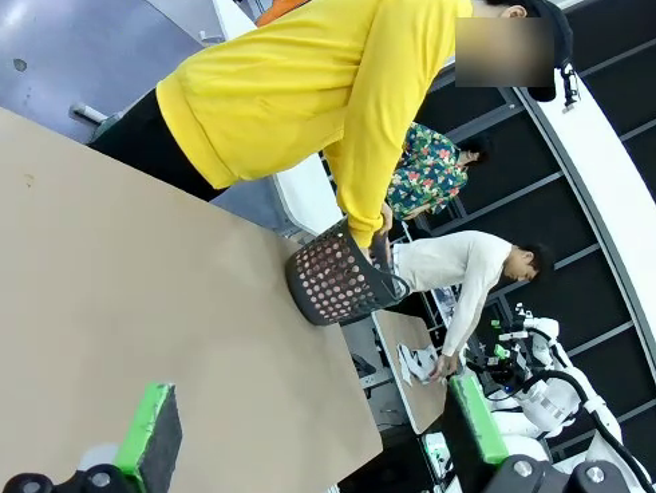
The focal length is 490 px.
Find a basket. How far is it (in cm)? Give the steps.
Pixel: (336, 279)
Endpoints: (323, 234), (362, 317)
Apparent span = √((362 - 323)² + (317 - 234)²) = 92 px
Real span ≈ 21.7 cm
Depth = focal length · real span / apparent span = 490 · 21.7 / 92 = 115.6 cm
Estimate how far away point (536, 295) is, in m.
4.528
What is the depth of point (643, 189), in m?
3.947
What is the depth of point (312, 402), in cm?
96.2
